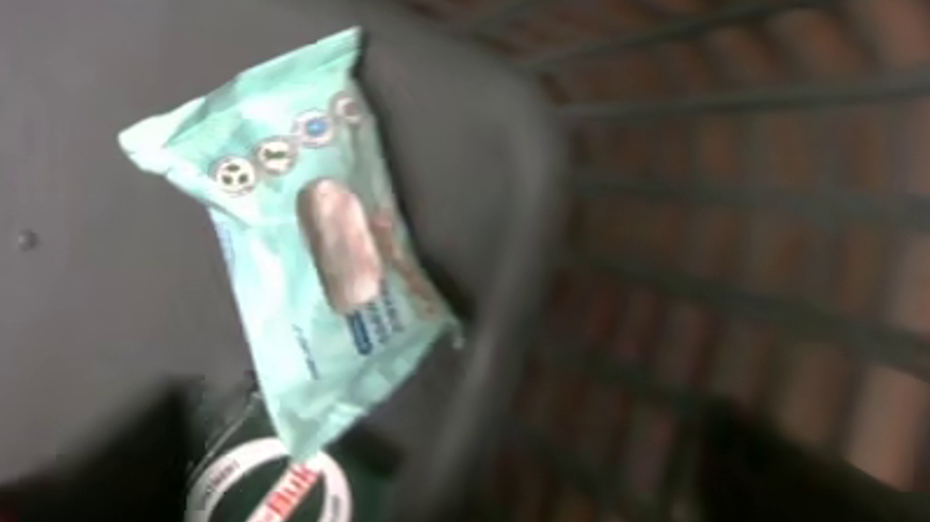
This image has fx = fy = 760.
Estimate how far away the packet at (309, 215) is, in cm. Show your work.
Physical size ≈ 12.1 cm
Edge pixels: (235, 78), (400, 384)
Size in pixels = sqrt((400 - 235)^2 + (384 - 78)^2) = 348 px
Depth = focal length * physical size / size in pixels = 760 * 12.1 / 348 = 26.4 cm
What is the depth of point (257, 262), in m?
0.255
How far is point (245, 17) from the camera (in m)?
0.262
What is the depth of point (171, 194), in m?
0.256
